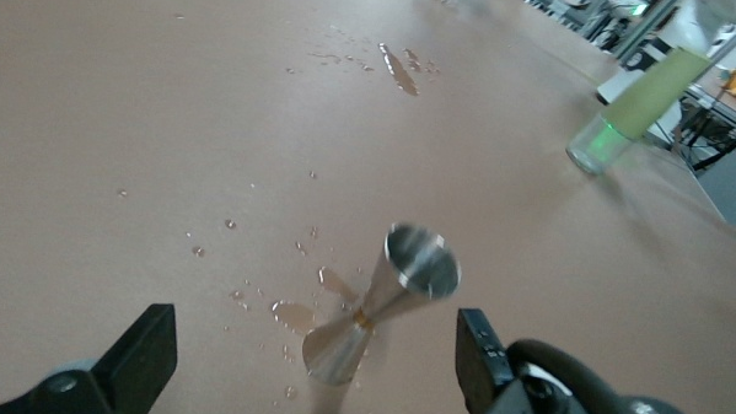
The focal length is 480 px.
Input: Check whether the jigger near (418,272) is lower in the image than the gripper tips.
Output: no
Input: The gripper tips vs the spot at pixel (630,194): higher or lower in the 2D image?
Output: lower
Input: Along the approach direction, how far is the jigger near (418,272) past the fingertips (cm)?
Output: 10.0 cm
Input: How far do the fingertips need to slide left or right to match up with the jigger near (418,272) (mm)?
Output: right: 50 mm
